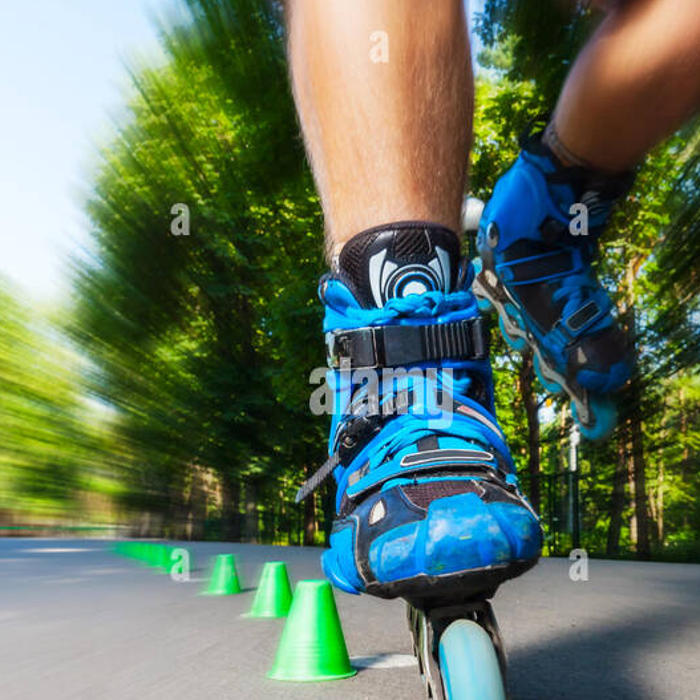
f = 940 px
How far into the scene is the blue inline skate seen at (423, 476), counting from the camera?
A. 46 cm
B. 69 cm
C. 20 cm
D. 30 cm
Answer: A
Let me know the depth of pixel (577, 234).
A. 144 cm
B. 36 cm
C. 72 cm
Answer: C
From where this photo was taken, how far away is the skate strap seen at (408, 344)?
A. 49 cm
B. 23 cm
Answer: A
